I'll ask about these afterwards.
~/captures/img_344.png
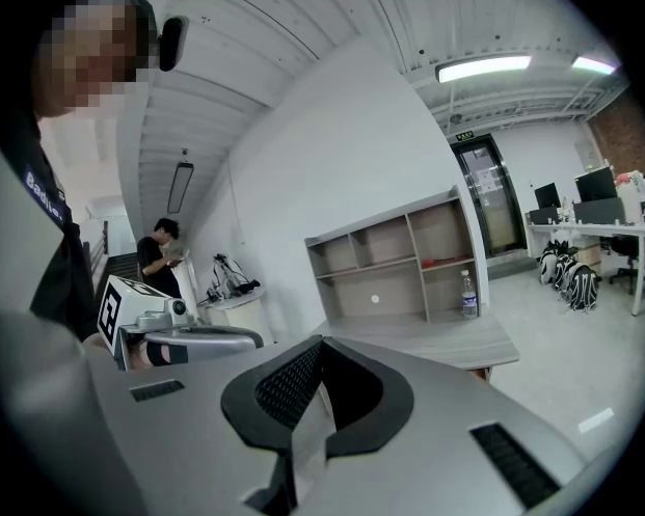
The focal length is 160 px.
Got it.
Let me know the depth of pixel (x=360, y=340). 74.2 centimeters
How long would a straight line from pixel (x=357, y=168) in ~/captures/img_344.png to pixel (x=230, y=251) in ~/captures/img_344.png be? 186.1 centimeters
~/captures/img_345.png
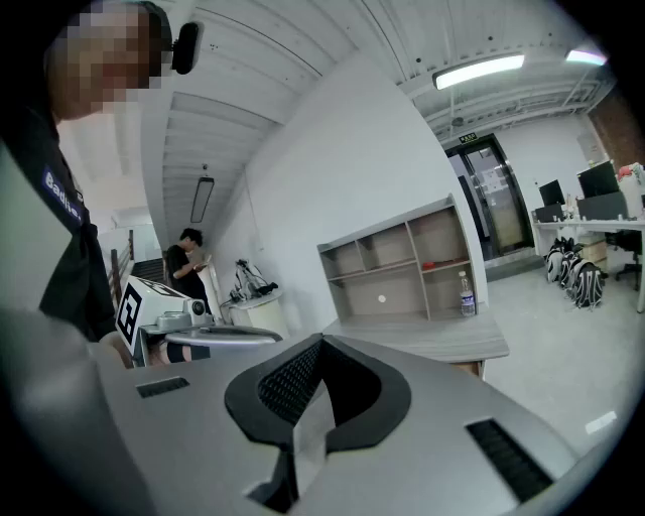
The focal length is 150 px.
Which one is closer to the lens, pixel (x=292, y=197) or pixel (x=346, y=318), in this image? pixel (x=346, y=318)
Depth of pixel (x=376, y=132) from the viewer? 81.8 centimeters
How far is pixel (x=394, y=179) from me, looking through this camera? 82.6 centimeters
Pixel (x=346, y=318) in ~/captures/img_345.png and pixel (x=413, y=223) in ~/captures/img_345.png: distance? 83.3 centimeters
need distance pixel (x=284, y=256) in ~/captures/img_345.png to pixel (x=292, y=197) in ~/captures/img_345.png 61.9 centimeters
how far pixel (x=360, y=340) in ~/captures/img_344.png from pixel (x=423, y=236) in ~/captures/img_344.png 63.8 centimeters
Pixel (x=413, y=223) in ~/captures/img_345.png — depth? 80.3 centimeters
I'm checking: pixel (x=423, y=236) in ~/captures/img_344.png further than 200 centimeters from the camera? nope
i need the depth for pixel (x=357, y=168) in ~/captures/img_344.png 88.6 centimeters
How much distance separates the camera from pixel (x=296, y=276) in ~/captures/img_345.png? 152.9 centimeters
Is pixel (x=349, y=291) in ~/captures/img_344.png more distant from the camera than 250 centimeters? nope
